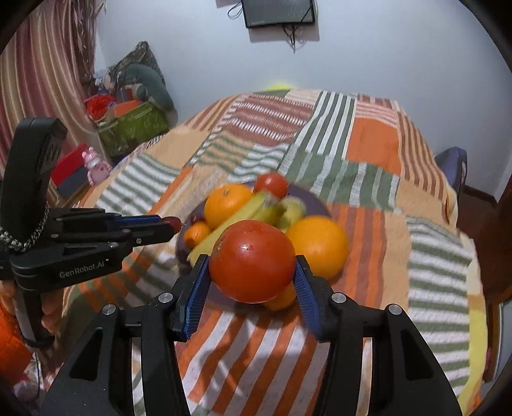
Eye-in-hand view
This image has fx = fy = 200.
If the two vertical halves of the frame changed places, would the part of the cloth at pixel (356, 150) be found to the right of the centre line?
No

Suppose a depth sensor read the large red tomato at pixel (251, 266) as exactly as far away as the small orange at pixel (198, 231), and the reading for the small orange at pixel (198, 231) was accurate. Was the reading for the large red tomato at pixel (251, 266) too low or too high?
Too high

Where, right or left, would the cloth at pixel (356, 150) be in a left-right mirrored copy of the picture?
Left

